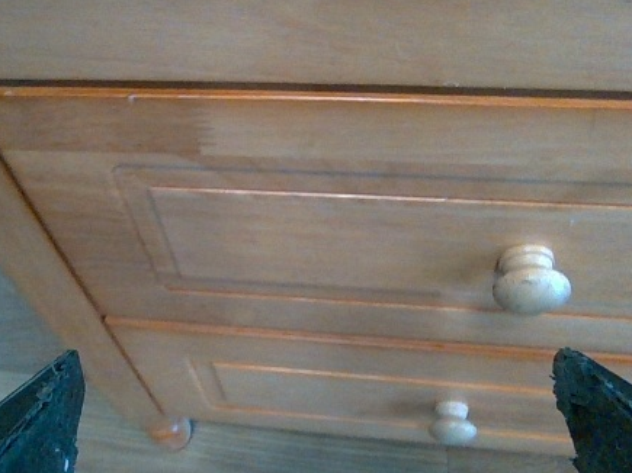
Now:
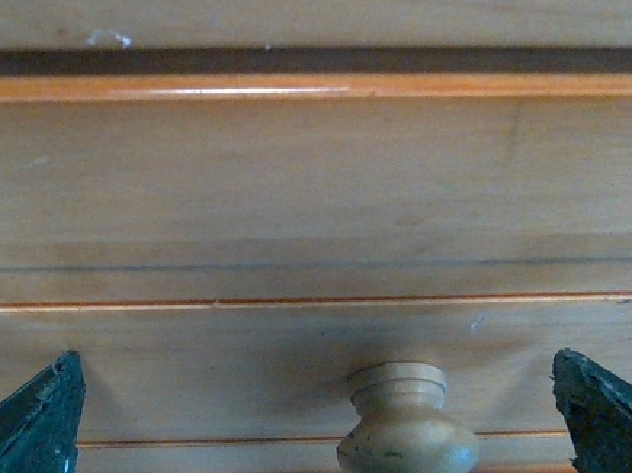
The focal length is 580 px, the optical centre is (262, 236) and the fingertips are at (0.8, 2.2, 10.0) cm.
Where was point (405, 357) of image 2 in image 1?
[532, 241]
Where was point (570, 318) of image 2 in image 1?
[623, 220]
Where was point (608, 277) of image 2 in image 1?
out of view
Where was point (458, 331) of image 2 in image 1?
[563, 224]
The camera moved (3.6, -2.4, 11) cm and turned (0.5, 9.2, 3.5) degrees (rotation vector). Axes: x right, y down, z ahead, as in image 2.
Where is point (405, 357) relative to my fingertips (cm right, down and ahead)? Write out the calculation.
Same point in image 1: (532, 241)
Lens distortion: small
Corrected for the turn = (532, 241) rotated by (-0.5, -9.2, -3.5) degrees = (426, 233)
Disparity in y = 233 - 357 = -124 px
Pixels from centre = 233 - 236 = -3 px
Depth = (focal length * move down - pixels from centre * move ahead) / disparity = (580 * (-2.4) - (-3) * 11) / (-124) = (-1392 - (-33)) / (-124) = -1359 / (-124) = 11.0 cm
Right of the camera = (x - centre x) * depth / focal length = (405 - 262) * 11.0 / 580 = 2.7 cm
Down from the camera = (y - centre y) * depth / focal length = (357 - 236) * 11.0 / 580 = 2.3 cm
Offset = (right, down, depth) - fingertips = (2.7, 2.3, 11.0) - (0.8, 2.2, 10.0) = (1.9, 0.1, 1.0) cm
Between the fingers? maybe
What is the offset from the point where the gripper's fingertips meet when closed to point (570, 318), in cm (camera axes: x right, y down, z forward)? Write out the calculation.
Same point in image 1: (623, 220)
Lens distortion: small
Corrected for the turn = (623, 220) rotated by (-0.5, -9.2, -3.5) degrees = (503, 209)
Disparity in y = 209 - 318 = -109 px
Pixels from centre = 209 - 236 = -27 px
Depth = (focal length * move down - pixels from centre * move ahead) / disparity = (580 * (-2.4) - (-27) * 11) / (-109) = (-1392 - (-297)) / (-109) = -1095 / (-109) = 10.0 cm
Right of the camera = (x - centre x) * depth / focal length = (570 - 262) * 10.0 / 580 = 5.3 cm
Down from the camera = (y - centre y) * depth / focal length = (318 - 236) * 10.0 / 580 = 1.4 cm
Offset = (right, down, depth) - fingertips = (5.3, 1.4, 10.0) - (0.8, 2.2, 10.0) = (4.5, -0.8, 0.0) cm
Between the fingers? maybe
